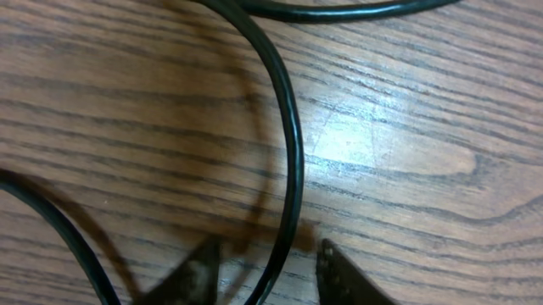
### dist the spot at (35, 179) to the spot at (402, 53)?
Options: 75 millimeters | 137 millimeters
137 millimeters

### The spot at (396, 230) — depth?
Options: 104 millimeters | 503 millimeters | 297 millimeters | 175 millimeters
104 millimeters

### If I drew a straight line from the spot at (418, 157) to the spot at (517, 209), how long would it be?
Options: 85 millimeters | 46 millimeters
46 millimeters

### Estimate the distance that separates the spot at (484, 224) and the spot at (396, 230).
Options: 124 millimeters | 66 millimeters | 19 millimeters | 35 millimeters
35 millimeters

